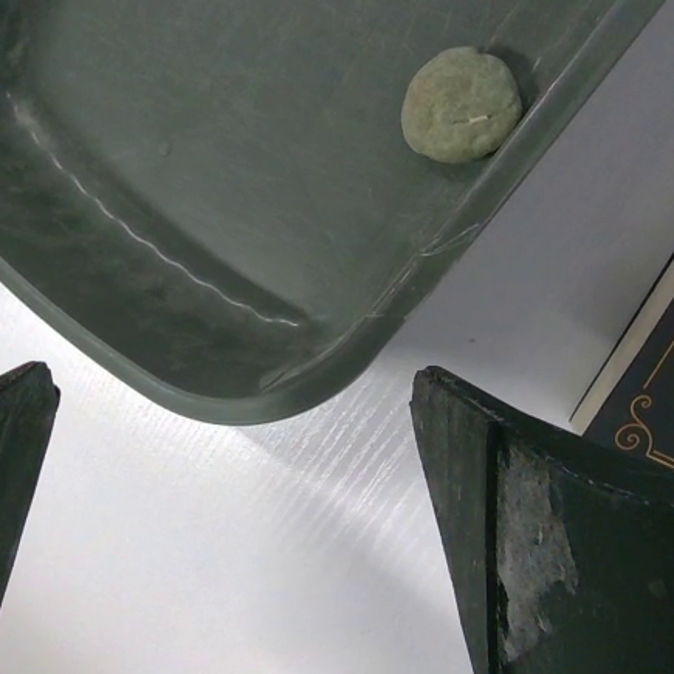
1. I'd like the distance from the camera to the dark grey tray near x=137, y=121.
The picture puts the dark grey tray near x=137, y=121 at a depth of 0.260 m.
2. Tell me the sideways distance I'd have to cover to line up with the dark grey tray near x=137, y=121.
The arm's lateral step to align the jaws with the dark grey tray near x=137, y=121 is 0.048 m to the left.
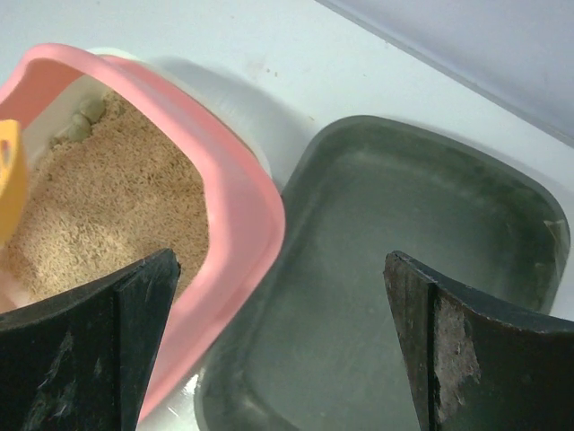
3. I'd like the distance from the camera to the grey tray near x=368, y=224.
The picture puts the grey tray near x=368, y=224 at a depth of 0.388 m.
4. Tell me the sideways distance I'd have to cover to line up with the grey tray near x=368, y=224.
The arm's lateral step to align the jaws with the grey tray near x=368, y=224 is 0.084 m to the right.
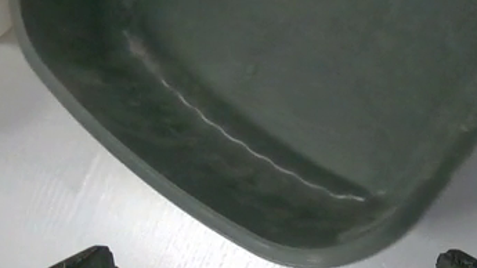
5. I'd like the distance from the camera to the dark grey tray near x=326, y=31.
The picture puts the dark grey tray near x=326, y=31 at a depth of 0.273 m.
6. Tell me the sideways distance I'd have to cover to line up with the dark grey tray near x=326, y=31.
The arm's lateral step to align the jaws with the dark grey tray near x=326, y=31 is 0.018 m to the right.
